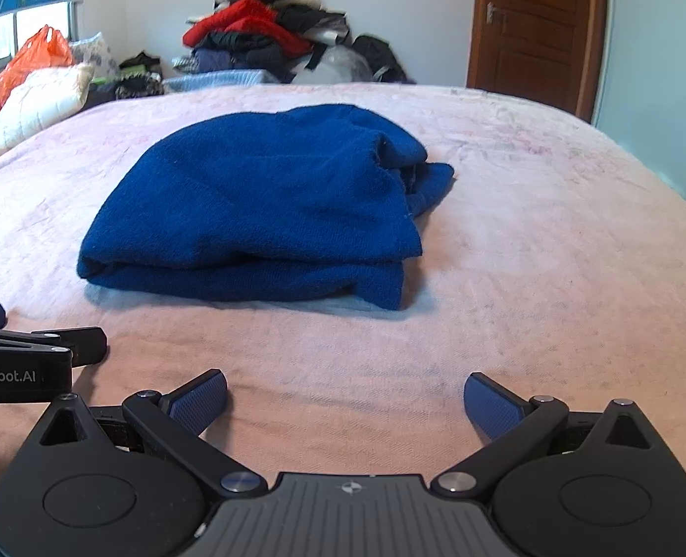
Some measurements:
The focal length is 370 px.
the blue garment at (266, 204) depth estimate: 8.1 inches.
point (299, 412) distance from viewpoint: 5.4 inches.
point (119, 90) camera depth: 30.6 inches.
